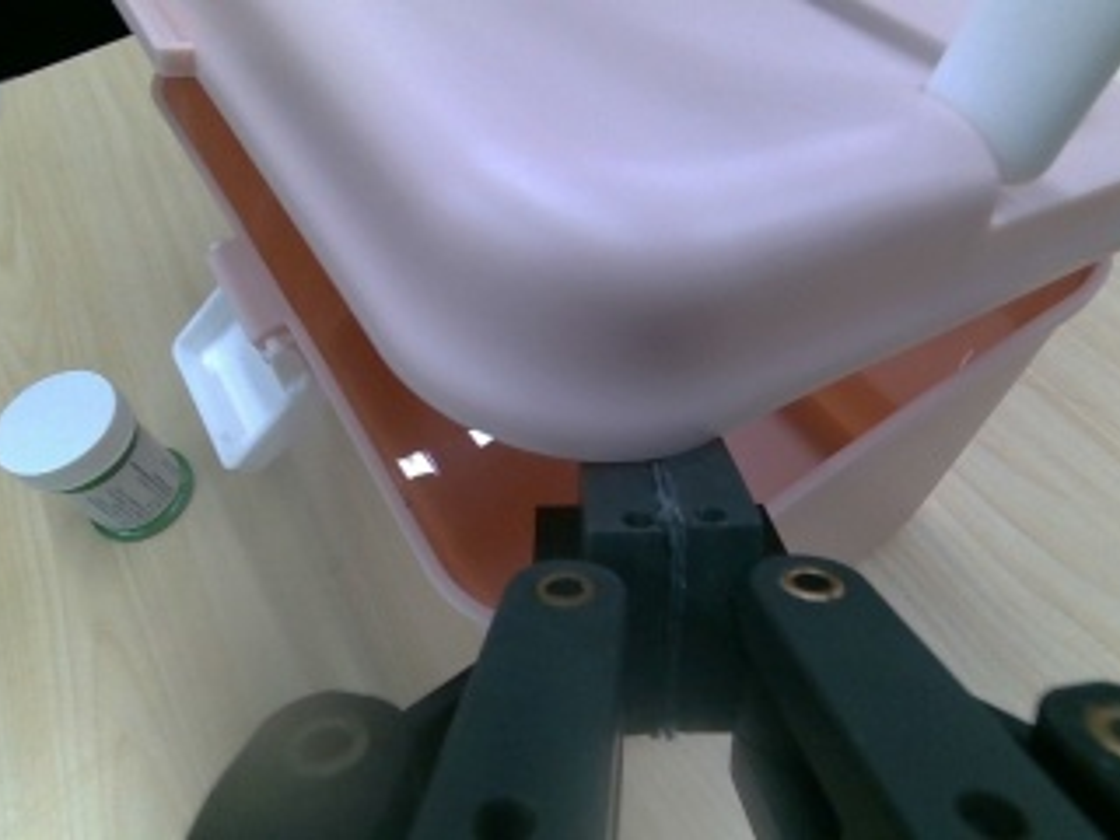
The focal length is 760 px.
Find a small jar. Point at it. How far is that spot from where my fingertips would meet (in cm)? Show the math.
Where the fingertips would meet: at (632, 463), depth ≈ 11.2 cm
Small jar: at (71, 442), depth ≈ 23.9 cm
Ahead = object depth - fingertip depth = 23.9 - 11.2 = 12.7 cm
Right of the fingertips ≈ -16.7 cm
Down from the fingertips ≈ 0.1 cm
Total distance = √(ahead² + right² + down²) = √(12.7² + (-16.7)² + 0.1²) = 21.0 cm
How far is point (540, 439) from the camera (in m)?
0.089
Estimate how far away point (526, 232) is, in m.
0.075
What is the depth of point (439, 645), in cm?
25.0
